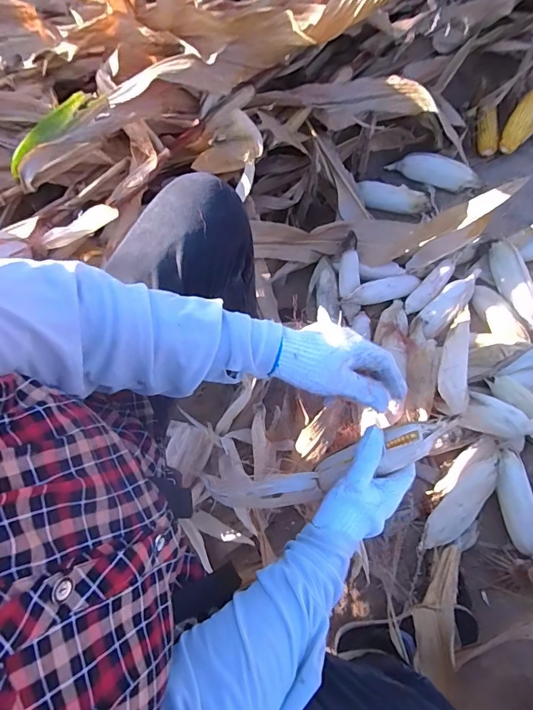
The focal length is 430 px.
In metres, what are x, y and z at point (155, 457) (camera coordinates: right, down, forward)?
(-0.111, 0.104, 0.422)

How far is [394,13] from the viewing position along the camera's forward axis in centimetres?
94.9

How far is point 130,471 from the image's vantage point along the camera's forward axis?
326 mm

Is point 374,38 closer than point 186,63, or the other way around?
point 186,63

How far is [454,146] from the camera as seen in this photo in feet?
3.659

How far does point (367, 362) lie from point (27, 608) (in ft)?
1.141

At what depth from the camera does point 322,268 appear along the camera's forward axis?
1024 mm

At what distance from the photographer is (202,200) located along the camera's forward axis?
0.524 m

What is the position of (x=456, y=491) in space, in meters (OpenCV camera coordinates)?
(0.362, 0.262, 0.785)

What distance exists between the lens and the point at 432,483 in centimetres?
84.2

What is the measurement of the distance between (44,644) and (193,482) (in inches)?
23.58

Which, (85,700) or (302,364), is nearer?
(85,700)

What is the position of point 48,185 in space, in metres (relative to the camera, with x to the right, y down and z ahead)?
(-0.421, -0.326, 0.866)

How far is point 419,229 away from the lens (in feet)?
3.181

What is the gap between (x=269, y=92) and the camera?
2.984ft

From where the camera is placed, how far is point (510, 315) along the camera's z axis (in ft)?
3.080

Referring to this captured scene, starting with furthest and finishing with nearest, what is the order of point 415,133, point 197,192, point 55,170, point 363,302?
1. point 415,133
2. point 363,302
3. point 55,170
4. point 197,192

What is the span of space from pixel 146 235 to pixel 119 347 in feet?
0.628

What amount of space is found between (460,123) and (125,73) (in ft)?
2.597

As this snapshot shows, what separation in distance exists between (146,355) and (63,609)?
0.215 m

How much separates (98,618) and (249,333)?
0.268m

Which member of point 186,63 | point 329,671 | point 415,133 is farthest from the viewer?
point 415,133

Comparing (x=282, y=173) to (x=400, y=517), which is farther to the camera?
(x=282, y=173)
